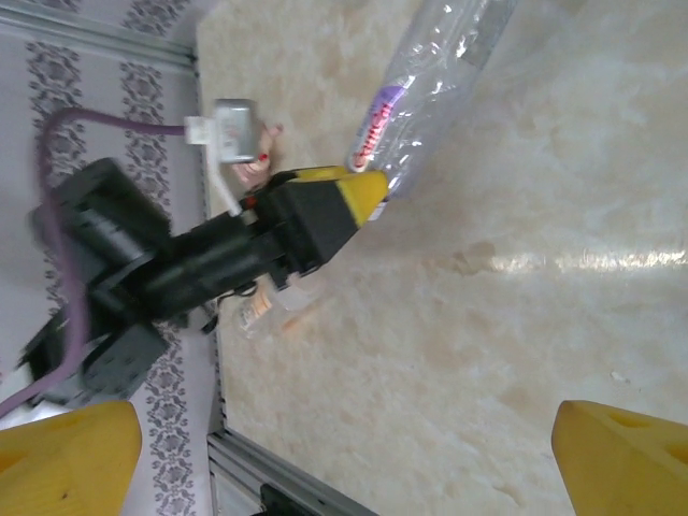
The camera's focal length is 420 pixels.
Side offset from my fingertips to the small bottle @ (269, 309)? Answer: 8.8cm left
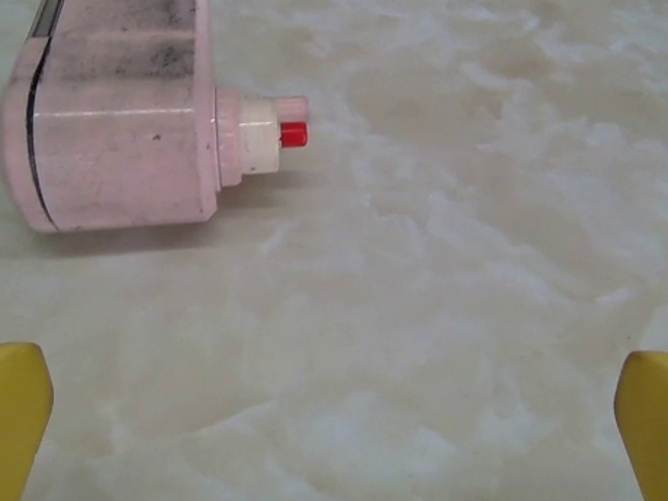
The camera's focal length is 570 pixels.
Side offset from my fingertips to the bottle @ (121, 134)? Answer: 6.1cm left
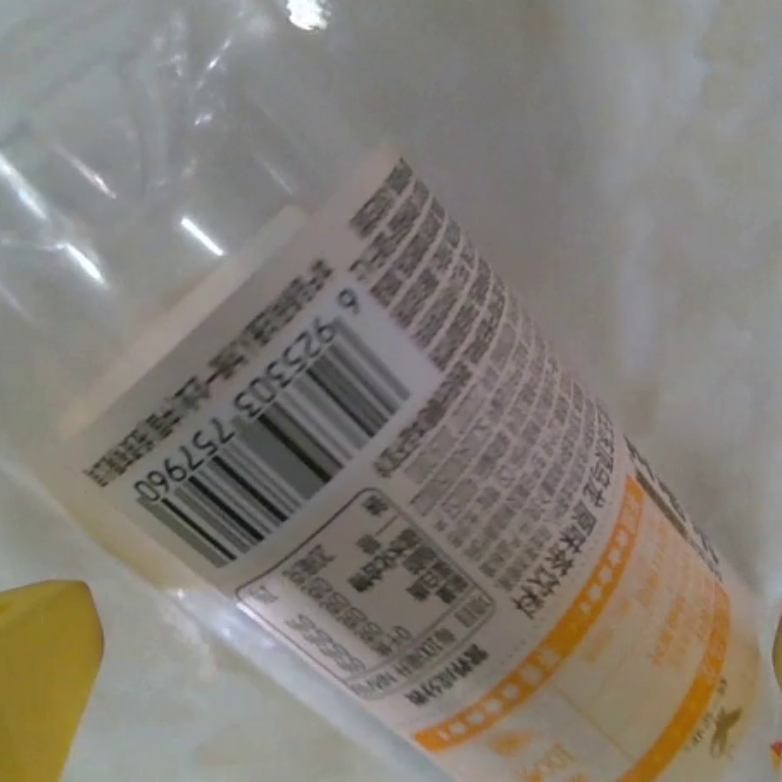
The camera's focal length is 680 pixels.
Side offset from my fingertips to the bottle @ (499, 618)? Answer: 0.6cm right
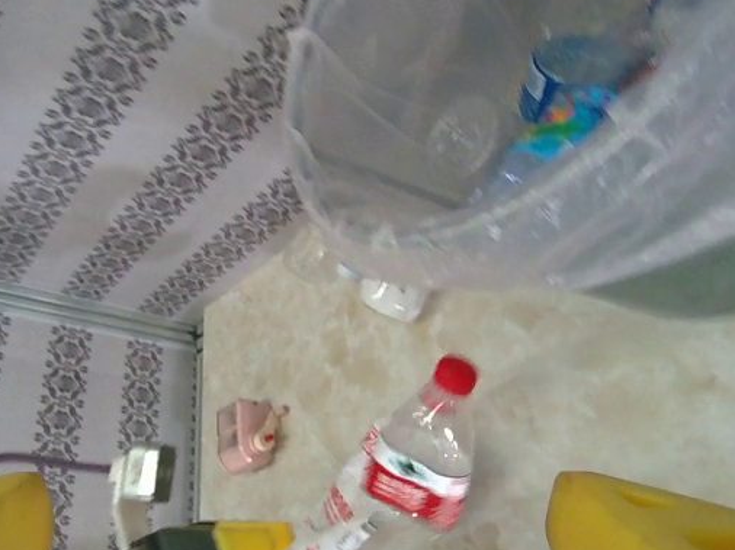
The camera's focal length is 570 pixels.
Side offset from my fingertips to the label @ (398, 481)? Answer: 8.6cm right
